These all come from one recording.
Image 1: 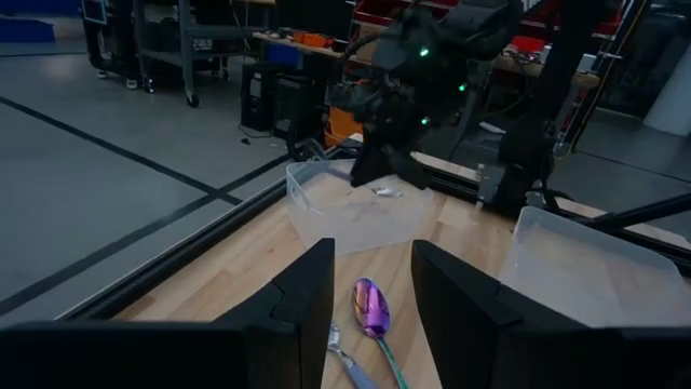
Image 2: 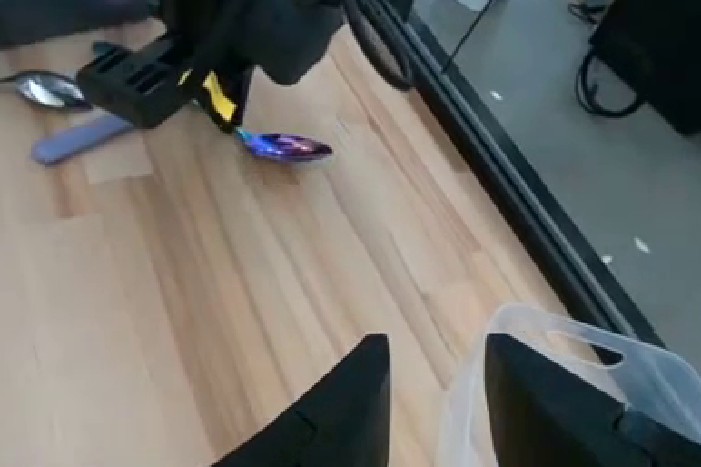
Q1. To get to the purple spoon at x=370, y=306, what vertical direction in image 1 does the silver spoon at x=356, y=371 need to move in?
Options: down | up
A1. up

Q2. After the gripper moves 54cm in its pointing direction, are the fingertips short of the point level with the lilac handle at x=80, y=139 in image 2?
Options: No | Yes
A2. No

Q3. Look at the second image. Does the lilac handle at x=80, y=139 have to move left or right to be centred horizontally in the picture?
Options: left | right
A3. right

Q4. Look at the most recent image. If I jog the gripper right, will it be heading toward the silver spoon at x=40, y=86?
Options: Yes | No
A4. No

